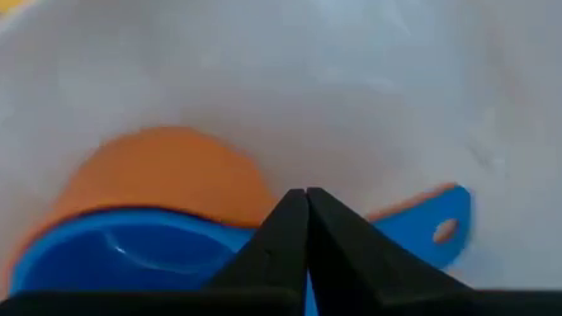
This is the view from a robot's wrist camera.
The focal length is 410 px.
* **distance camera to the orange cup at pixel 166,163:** 13.3 cm
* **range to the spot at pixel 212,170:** 13.7 cm
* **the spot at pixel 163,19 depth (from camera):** 13.5 cm
